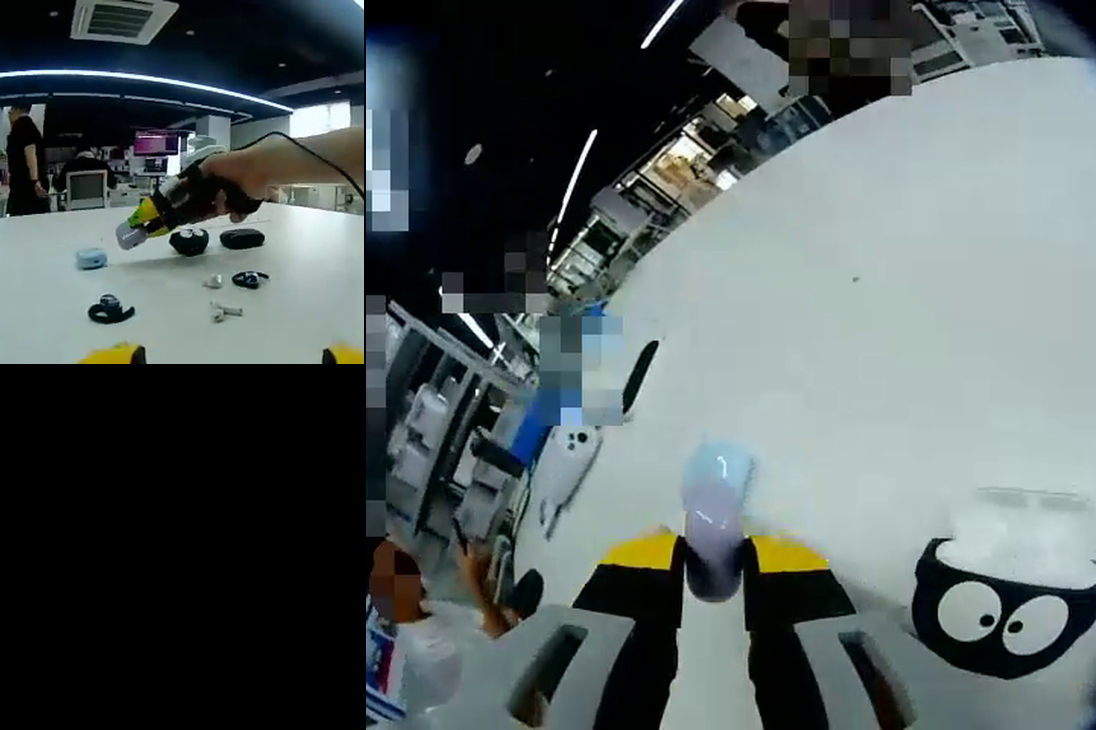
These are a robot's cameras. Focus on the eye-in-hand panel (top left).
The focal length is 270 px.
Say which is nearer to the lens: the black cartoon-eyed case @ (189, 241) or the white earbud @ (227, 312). the white earbud
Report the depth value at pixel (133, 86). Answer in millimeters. 4820 mm
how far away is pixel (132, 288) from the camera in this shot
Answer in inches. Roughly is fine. 12 in
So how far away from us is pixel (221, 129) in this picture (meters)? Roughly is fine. 6.28 m
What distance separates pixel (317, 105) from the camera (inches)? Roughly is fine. 198 in
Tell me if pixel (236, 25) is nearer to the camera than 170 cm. no
